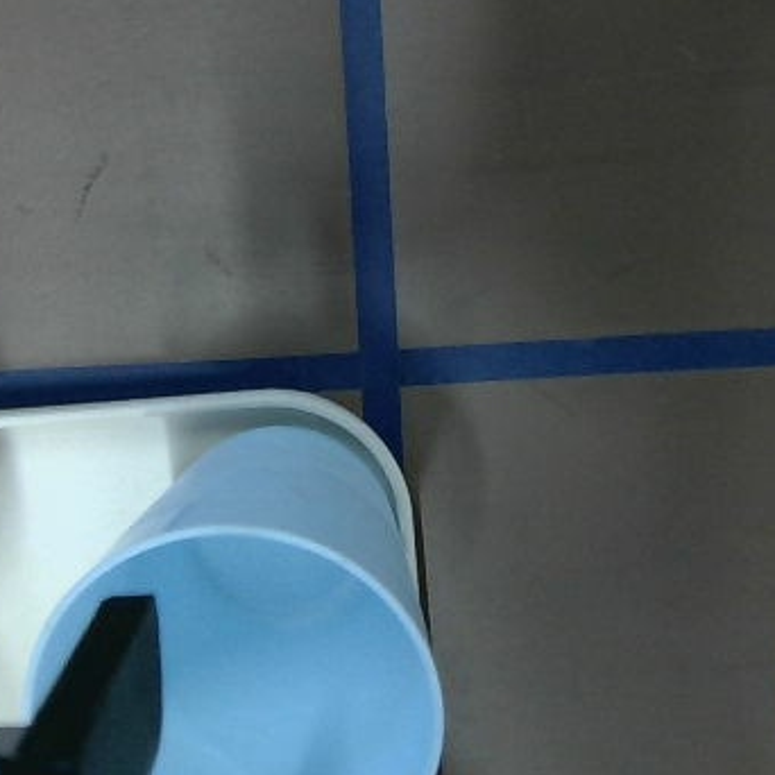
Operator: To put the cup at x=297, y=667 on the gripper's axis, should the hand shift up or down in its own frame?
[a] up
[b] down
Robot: [b] down
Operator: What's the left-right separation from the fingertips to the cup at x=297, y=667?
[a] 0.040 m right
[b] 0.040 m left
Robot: [b] 0.040 m left
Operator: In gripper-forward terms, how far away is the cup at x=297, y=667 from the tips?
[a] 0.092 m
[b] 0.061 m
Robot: [a] 0.092 m
